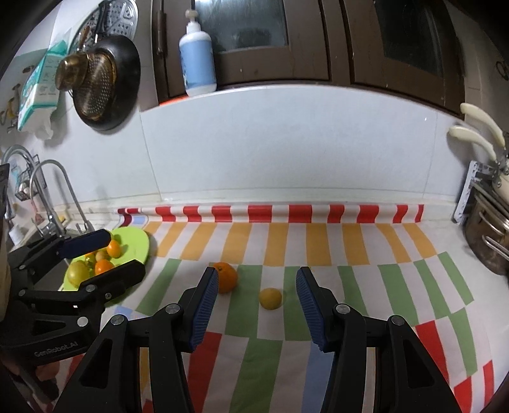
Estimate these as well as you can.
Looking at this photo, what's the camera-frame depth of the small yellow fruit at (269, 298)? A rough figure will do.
22 centimetres
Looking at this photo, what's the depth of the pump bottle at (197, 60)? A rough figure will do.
25 centimetres
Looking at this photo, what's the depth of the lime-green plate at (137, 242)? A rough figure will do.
34 centimetres
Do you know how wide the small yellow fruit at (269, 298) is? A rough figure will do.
3 centimetres
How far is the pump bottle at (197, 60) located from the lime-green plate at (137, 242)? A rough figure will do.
36 centimetres
